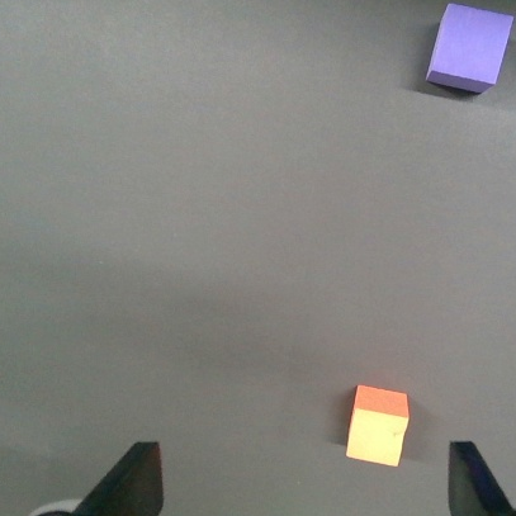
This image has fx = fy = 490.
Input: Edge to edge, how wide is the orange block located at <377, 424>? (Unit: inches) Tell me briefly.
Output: The real width of the orange block located at <377, 424> is roughly 2.5 in.
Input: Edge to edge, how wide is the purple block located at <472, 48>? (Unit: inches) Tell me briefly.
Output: The real width of the purple block located at <472, 48> is roughly 2.6 in.
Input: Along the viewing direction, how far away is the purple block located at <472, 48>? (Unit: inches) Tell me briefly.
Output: The purple block located at <472, 48> lies at roughly 17.7 in from the camera.
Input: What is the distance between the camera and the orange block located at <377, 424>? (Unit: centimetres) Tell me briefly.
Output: In camera coordinates, the orange block located at <377, 424> has a depth of 54.0 cm.
